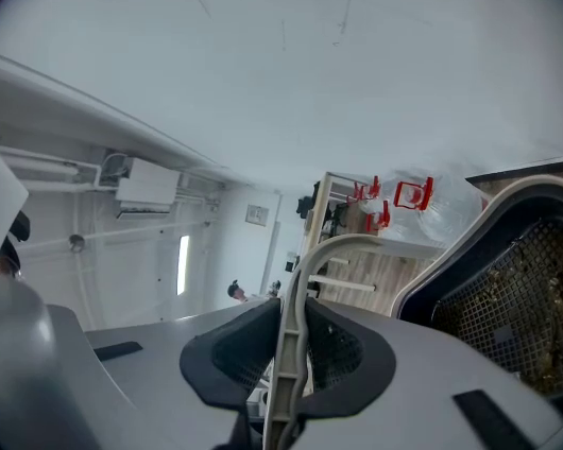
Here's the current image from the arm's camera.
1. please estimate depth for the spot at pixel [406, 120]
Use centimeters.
It's roughly 34.8 centimeters from the lens.
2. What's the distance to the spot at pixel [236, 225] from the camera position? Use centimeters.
About 343.0 centimeters from the camera.
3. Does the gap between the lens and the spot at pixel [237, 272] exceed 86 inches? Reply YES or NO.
YES
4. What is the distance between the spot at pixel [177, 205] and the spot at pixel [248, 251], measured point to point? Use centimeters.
Looks like 166.2 centimeters.
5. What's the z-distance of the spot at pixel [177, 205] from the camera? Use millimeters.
It's roughly 2539 millimeters from the lens.
